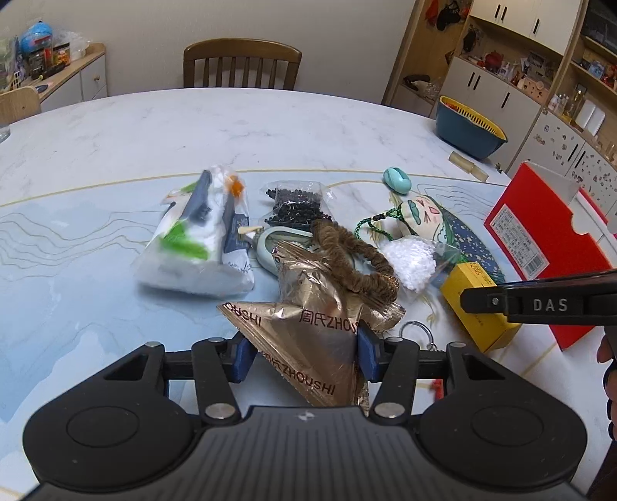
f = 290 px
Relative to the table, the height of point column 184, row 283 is 26 millimetres.
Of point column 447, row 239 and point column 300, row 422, point column 447, row 239 is lower.
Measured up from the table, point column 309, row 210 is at 22 millimetres.
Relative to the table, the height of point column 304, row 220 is 18 millimetres.
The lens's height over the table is 174 millimetres.
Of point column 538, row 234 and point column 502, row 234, point column 502, row 234 is lower.
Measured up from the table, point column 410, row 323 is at 0 millimetres.
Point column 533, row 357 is 0 millimetres above the table.
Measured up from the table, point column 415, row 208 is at 41 millimetres.
